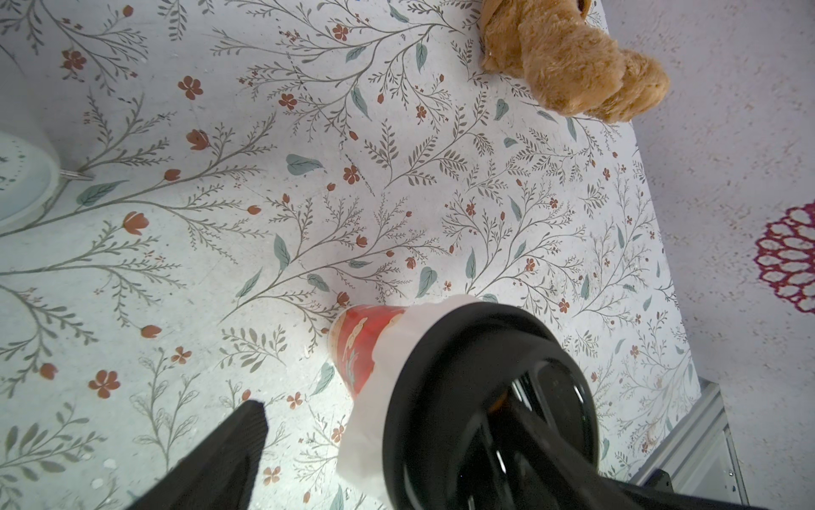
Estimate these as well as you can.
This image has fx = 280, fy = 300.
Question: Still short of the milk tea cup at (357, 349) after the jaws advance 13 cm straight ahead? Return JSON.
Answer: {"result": false}

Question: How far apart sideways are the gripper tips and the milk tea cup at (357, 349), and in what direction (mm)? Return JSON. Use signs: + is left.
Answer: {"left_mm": 19}

